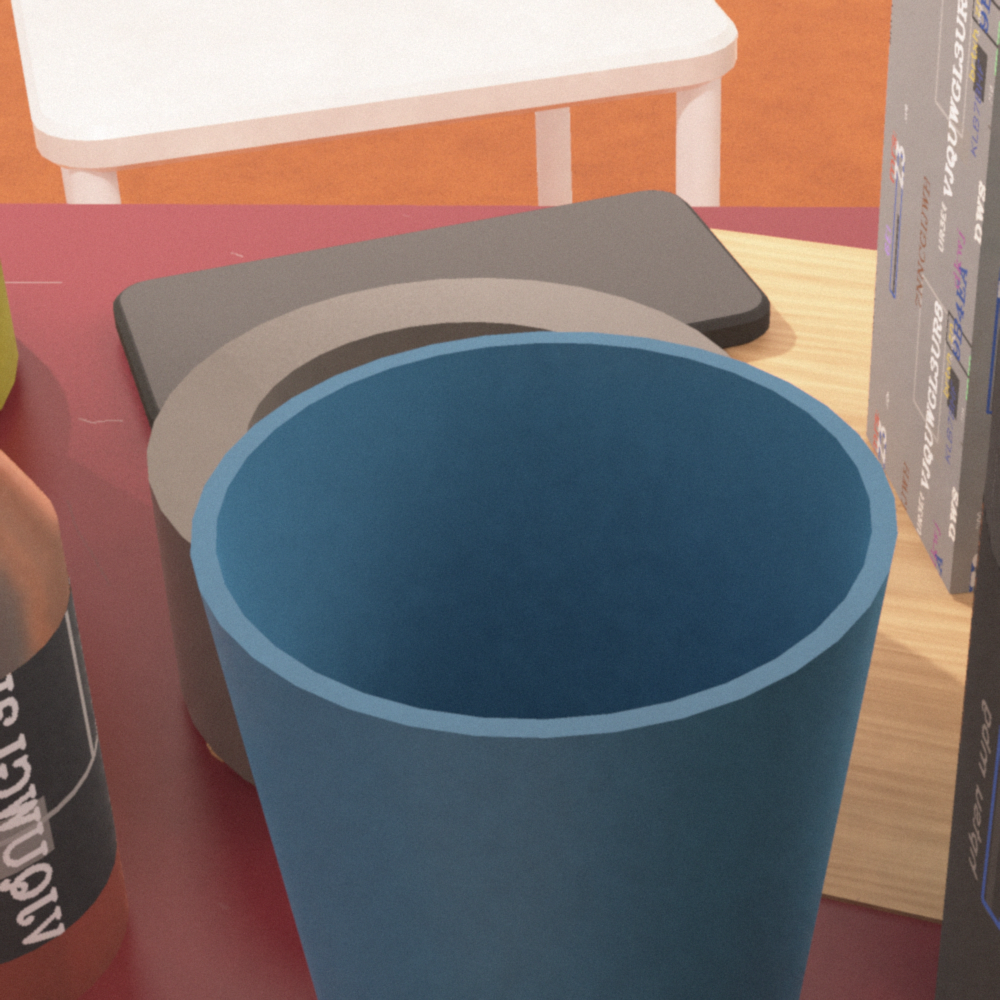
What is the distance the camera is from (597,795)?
0.804 feet

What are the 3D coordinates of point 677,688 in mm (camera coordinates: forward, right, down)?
(325, 25, 27)

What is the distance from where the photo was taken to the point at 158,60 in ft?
4.618

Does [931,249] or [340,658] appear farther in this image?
[931,249]

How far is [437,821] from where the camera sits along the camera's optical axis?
0.250 m

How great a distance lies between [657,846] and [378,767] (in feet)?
0.107

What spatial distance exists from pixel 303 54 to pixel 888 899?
1.102 meters

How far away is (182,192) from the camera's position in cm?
228.3

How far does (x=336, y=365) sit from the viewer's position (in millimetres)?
437

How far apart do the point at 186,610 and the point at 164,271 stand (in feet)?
0.613

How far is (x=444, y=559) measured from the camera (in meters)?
0.318

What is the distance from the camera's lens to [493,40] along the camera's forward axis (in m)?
1.412

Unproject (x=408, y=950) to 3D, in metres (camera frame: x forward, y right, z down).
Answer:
(0.269, -0.011, 0.053)

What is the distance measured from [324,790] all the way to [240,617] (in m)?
0.022

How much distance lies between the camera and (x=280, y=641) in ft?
0.974

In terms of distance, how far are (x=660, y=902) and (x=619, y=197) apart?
333 millimetres

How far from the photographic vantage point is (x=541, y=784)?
243 millimetres

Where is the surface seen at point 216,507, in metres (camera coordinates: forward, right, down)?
(0.276, -0.034, 0.001)

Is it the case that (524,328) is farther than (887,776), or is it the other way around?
(524,328)

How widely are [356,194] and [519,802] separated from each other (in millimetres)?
2051

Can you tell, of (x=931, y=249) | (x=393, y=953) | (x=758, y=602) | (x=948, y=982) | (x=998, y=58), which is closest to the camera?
(x=948, y=982)

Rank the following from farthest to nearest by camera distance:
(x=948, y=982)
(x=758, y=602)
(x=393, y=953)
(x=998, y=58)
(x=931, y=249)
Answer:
(x=931, y=249) > (x=998, y=58) > (x=758, y=602) > (x=393, y=953) > (x=948, y=982)

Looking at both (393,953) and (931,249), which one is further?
(931,249)
